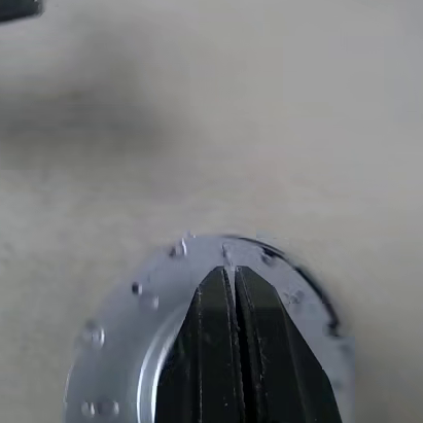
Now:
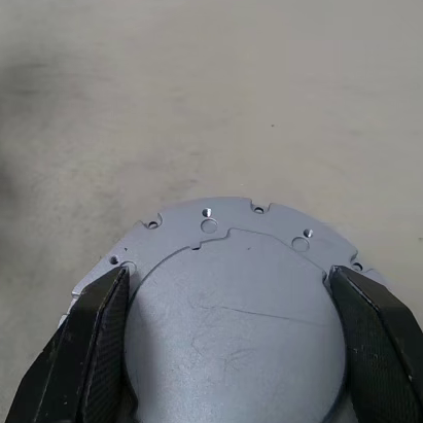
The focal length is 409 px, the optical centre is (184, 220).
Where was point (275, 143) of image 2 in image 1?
[302, 198]
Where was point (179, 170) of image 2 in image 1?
[211, 218]
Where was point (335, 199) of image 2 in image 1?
[350, 262]
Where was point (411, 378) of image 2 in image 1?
on the gripper
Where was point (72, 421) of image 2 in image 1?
on the gripper
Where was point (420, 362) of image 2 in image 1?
on the gripper
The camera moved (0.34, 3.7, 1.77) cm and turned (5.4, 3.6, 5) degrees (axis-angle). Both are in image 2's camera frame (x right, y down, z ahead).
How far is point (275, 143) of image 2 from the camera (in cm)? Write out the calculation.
Match in image 1: (302, 198)
Lens distortion: small
Corrected for the turn = (302, 198) rotated by (-5.4, -3.6, -5) degrees = (274, 228)
Parallax in y = 228 - 143 = 85 px
Pixels from centre = 228 - 220 = 8 px
Depth = (focal length · move down - pixels from centre · move ahead) / parallax = (409 · 3.7 - 8 · 1.77) / 85 = (1513.3 - 14.16) / 85 = 1499.14 / 85 = 17.6 cm
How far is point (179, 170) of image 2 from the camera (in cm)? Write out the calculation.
Match in image 1: (211, 218)
Lens distortion: small
Corrected for the turn = (211, 218) rotated by (-5.4, -3.6, -5) degrees = (187, 255)
Parallax in y = 255 - 170 = 85 px
Pixels from centre = 255 - 220 = 35 px
Depth = (focal length · move down - pixels from centre · move ahead) / parallax = (409 · 3.7 - 35 · 1.77) / 85 = (1513.3 - 61.95) / 85 = 1451.35 / 85 = 17.1 cm
